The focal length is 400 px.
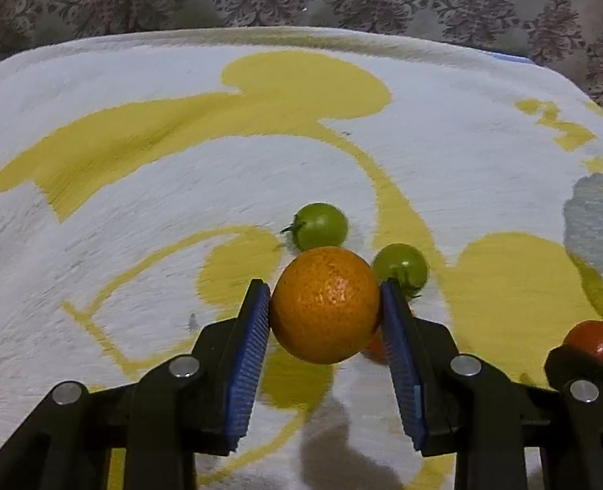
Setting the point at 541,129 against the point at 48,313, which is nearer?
the point at 48,313

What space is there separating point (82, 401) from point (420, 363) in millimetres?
74

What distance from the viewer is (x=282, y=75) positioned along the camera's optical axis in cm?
33.9

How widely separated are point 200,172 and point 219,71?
138 mm

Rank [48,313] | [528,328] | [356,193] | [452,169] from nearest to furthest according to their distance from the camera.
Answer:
1. [48,313]
2. [528,328]
3. [356,193]
4. [452,169]

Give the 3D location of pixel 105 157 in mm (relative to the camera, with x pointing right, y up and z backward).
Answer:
(-131, 54, -239)

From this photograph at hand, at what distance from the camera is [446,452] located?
0.233 ft

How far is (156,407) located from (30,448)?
2.9 centimetres

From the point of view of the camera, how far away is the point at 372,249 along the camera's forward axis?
8.96 inches

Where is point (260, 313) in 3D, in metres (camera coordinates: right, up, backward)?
(-0.011, -0.019, -0.112)

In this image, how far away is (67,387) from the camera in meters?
0.07

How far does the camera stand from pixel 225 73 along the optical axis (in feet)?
1.09

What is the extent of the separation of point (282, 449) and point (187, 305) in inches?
3.25

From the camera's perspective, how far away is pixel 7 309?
0.16 m

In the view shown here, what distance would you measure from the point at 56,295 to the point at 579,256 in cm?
31.9

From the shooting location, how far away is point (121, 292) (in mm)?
187

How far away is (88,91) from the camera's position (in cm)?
28.4

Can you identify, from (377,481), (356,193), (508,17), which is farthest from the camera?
(508,17)

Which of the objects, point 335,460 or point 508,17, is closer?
point 335,460

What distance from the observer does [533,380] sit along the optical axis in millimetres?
177

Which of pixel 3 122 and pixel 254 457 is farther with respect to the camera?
pixel 3 122

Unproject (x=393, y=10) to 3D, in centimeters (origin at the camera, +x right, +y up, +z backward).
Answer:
(11.9, 30.2, -44.8)

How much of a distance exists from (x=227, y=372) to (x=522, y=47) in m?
0.64
